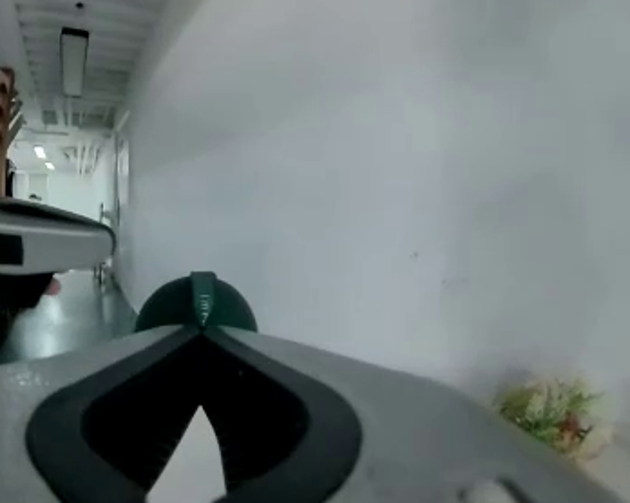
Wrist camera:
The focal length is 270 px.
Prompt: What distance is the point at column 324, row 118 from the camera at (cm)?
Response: Approx. 61.9 cm.

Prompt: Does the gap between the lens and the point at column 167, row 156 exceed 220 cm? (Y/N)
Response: N.

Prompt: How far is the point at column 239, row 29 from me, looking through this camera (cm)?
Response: Approx. 76.5 cm.

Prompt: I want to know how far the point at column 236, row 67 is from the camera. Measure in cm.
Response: Approx. 81.8 cm.

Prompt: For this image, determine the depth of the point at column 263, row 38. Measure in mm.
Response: Approx. 699 mm.

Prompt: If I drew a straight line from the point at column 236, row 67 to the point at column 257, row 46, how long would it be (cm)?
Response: Approx. 14.0 cm.

